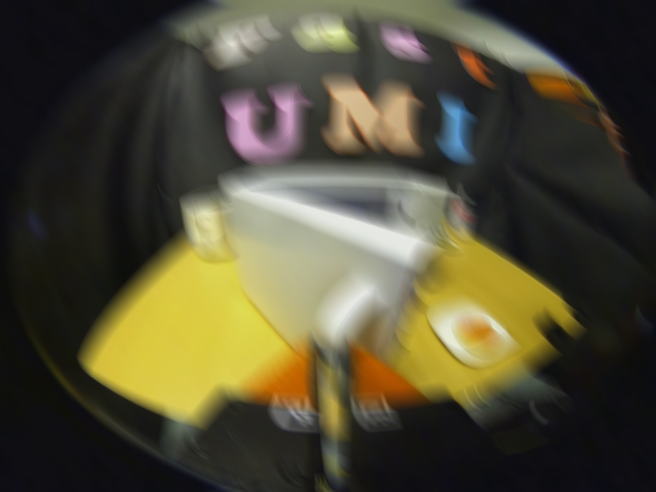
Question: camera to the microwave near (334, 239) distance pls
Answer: approximately 139 millimeters

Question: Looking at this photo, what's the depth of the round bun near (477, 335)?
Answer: approximately 260 millimeters

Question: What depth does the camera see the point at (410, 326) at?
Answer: approximately 323 millimeters

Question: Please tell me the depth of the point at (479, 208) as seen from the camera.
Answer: approximately 827 millimeters

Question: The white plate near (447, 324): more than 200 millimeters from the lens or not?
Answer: yes

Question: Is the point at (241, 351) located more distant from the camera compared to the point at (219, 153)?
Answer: no

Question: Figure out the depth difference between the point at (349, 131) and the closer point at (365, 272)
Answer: approximately 523 millimeters

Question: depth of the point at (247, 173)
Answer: approximately 702 millimeters

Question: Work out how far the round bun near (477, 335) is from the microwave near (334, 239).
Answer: approximately 309 millimeters

